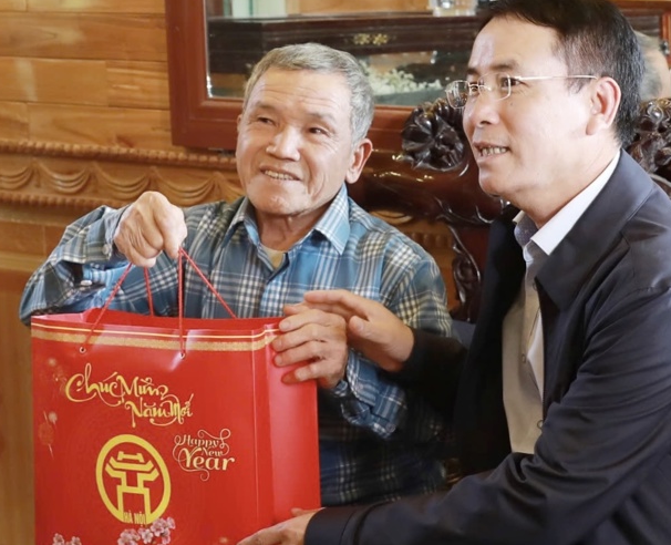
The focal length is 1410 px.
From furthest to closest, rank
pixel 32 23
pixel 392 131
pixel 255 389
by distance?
pixel 32 23 → pixel 392 131 → pixel 255 389

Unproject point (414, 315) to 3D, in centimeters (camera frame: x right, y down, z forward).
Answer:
(12, 6, 209)

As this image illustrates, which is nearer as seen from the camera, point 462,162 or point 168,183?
point 462,162

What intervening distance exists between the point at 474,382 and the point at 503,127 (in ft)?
1.20

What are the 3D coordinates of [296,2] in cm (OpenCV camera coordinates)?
(-8, -54, 287)

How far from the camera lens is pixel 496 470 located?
67.0 inches

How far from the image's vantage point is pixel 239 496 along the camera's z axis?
1772mm

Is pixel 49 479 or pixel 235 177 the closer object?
pixel 49 479

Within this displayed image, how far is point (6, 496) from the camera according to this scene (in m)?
3.39

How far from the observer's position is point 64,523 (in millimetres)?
1881

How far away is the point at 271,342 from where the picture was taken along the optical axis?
5.90 feet

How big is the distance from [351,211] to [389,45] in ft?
2.11

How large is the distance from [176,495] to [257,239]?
0.50 m

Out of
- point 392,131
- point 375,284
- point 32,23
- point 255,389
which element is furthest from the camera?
point 32,23

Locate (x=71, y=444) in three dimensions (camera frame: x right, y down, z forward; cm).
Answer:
(-35, 23, 187)

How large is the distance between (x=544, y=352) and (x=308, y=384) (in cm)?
31

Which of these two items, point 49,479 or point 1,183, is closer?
point 49,479

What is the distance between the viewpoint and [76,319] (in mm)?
1896

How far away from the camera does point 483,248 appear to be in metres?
2.39

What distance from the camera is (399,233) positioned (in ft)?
7.14

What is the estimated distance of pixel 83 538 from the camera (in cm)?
187

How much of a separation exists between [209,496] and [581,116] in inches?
26.5

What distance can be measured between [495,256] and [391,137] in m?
0.68
